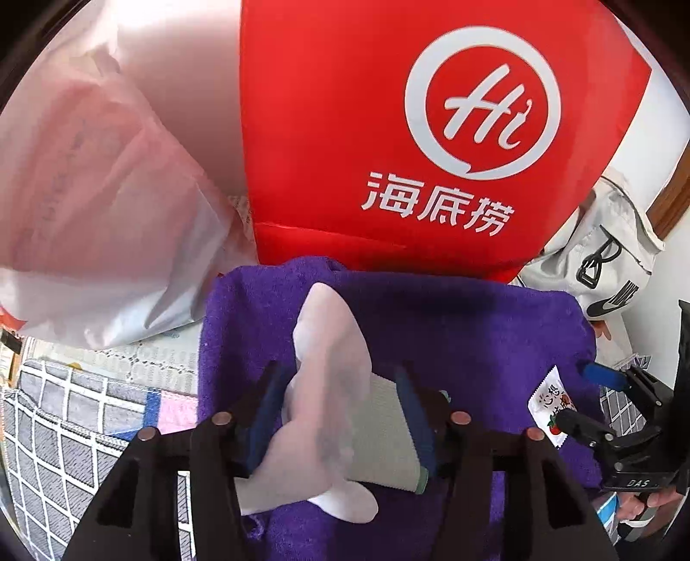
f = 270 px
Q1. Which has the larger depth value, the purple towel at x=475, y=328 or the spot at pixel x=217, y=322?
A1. purple towel at x=475, y=328

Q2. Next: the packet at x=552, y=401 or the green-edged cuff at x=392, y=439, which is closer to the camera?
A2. green-edged cuff

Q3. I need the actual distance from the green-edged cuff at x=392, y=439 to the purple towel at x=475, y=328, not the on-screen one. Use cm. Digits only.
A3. 11.7

